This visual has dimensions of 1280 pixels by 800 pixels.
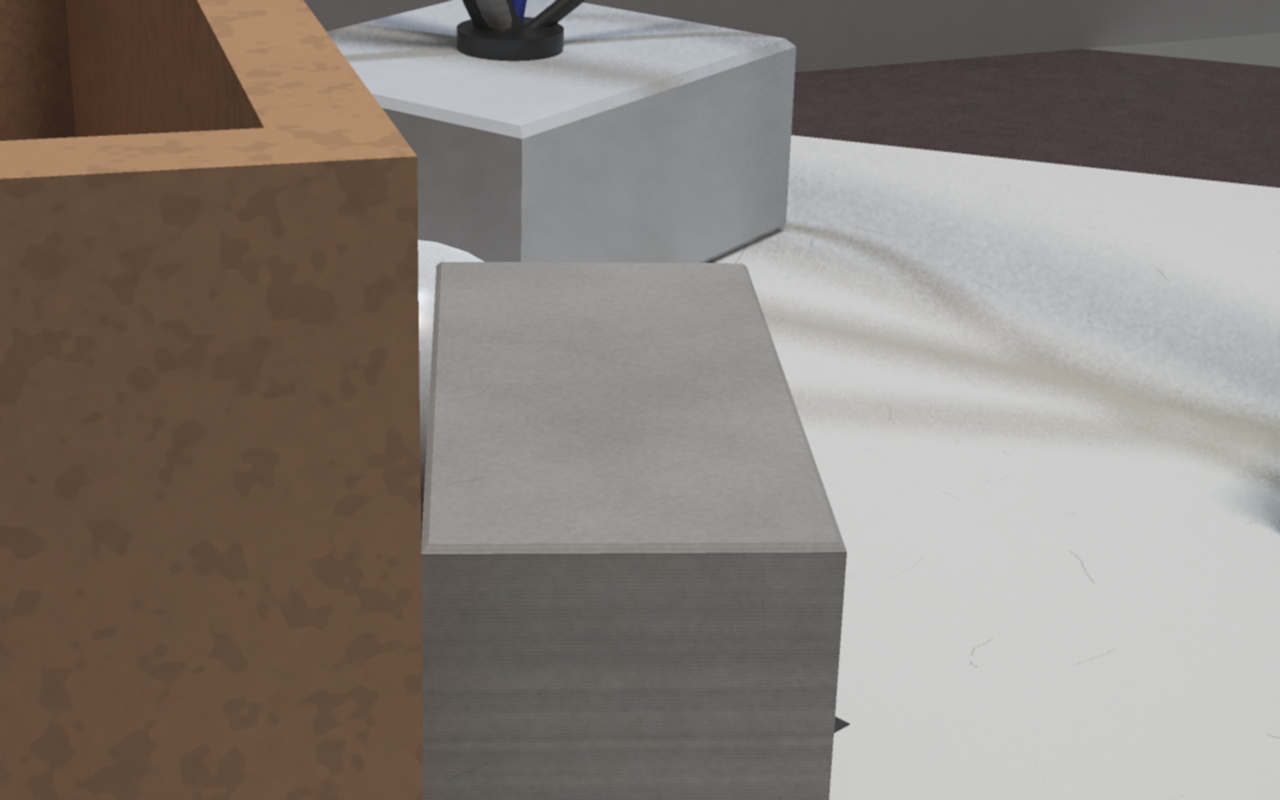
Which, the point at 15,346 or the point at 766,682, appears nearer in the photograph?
the point at 15,346

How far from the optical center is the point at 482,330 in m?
0.299

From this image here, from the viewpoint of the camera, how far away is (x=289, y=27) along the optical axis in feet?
0.721

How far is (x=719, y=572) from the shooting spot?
24.1cm

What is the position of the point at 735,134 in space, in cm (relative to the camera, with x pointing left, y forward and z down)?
(-2.3, 52.3, -6.4)

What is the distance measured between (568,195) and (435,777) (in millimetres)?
240

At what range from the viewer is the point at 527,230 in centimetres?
46.2

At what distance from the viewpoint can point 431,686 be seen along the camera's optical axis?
24.4 cm

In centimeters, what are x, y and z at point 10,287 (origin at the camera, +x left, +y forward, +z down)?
(5.0, 17.2, -0.9)

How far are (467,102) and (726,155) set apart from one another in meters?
0.078

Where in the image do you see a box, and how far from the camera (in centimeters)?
(621, 542), 23.9 centimeters

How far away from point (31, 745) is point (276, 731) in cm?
2.1

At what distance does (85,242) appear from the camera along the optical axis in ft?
0.567

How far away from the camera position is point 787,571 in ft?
0.791

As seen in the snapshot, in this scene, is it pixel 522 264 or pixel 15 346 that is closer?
pixel 15 346

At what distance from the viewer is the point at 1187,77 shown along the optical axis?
14.693ft

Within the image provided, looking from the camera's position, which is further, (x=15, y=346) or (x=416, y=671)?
(x=416, y=671)

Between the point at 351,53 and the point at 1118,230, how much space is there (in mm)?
202
